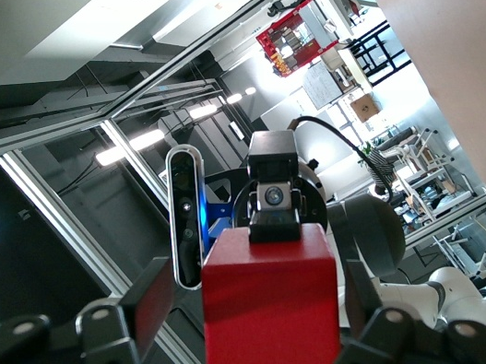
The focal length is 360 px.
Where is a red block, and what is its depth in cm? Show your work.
Position in the image: (270, 292)
Edges: (203, 299), (337, 293)
Size in the image = √((337 − 203)² + (299 − 293)²) = 134 px
Actual size ≈ 5.1 cm
Depth = focal length × actual size / size in the image = 360 × 5.1 / 134 = 13.7 cm
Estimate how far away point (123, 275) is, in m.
1.02
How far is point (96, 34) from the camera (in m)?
3.07
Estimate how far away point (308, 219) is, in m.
0.25
